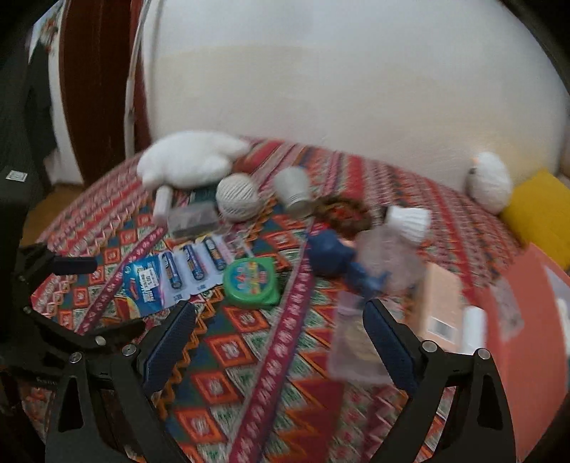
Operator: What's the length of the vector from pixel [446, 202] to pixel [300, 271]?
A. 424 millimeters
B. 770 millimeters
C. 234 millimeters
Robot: A
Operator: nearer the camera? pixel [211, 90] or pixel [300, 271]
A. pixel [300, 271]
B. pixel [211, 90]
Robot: A
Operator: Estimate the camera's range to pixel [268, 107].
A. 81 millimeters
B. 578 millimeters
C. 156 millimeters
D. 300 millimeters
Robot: B
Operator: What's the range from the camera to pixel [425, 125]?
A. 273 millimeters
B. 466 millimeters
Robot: B
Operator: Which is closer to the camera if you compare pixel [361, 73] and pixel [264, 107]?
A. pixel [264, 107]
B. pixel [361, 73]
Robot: B
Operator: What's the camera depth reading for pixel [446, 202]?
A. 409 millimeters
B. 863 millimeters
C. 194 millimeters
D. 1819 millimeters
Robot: A
